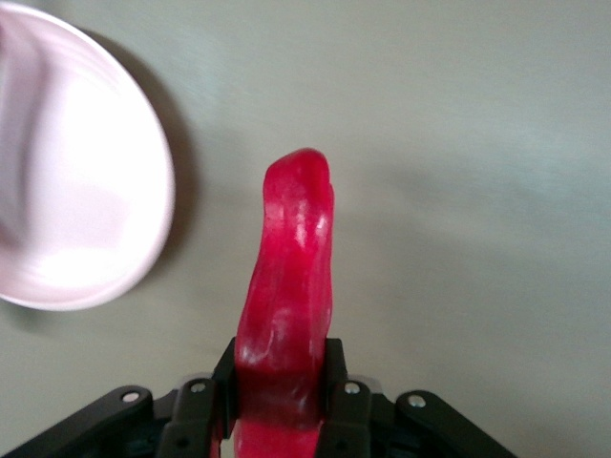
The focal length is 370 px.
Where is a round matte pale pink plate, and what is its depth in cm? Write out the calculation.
Position in the image: (88, 176)
Endpoints: (86, 36), (86, 306)
Size in the image = 306 − 36 = 270 px
Actual size ≈ 17.9 cm
Distance from the camera = focal length × actual size ÷ size in the image = 370 × 17.9 ÷ 270 = 24.5 cm
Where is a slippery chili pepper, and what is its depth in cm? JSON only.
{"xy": [284, 322], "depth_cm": 12.5}
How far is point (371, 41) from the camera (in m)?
0.235
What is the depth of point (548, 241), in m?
0.263
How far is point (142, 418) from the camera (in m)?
0.106
